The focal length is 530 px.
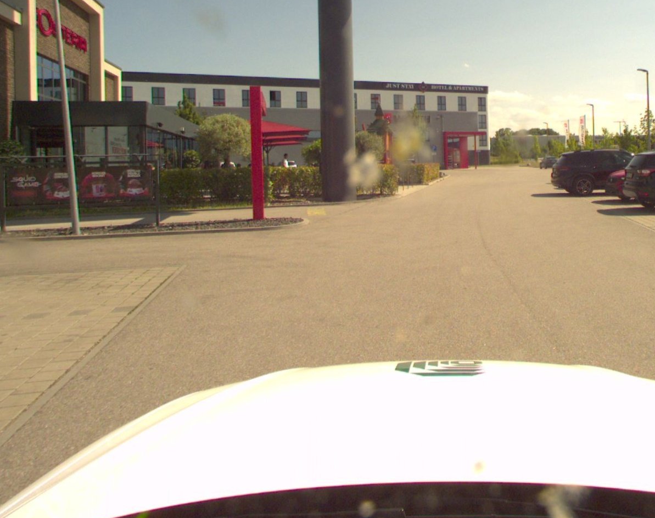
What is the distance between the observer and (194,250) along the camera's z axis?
10.00 metres

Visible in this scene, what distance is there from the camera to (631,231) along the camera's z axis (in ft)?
32.8

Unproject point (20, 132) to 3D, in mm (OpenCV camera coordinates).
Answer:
(-10375, -4525, 20483)

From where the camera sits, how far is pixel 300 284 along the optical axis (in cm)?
694

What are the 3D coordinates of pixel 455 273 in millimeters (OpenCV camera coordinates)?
(1738, 197, 7057)

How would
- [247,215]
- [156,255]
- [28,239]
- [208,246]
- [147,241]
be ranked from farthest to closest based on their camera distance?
[247,215], [28,239], [147,241], [208,246], [156,255]

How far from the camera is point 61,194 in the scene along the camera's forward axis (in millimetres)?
13536

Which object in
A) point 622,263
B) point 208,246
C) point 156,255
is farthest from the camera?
point 208,246

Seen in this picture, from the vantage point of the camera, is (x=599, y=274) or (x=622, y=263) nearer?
(x=599, y=274)

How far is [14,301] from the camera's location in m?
7.01

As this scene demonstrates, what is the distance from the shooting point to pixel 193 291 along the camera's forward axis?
694cm

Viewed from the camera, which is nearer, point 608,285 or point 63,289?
point 608,285

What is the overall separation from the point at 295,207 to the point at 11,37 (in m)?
12.7

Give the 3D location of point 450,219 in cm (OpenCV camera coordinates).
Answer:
(314, -95, 1310)

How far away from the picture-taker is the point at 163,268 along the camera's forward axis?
8.63 meters

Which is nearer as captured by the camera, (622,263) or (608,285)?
(608,285)

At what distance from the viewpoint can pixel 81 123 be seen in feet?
69.7

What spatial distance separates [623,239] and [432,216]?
17.8 feet

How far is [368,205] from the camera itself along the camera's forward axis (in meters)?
17.1

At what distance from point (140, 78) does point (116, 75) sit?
51.3m

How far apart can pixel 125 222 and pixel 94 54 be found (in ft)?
55.3

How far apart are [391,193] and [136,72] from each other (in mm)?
68882

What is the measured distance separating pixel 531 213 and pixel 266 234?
692cm
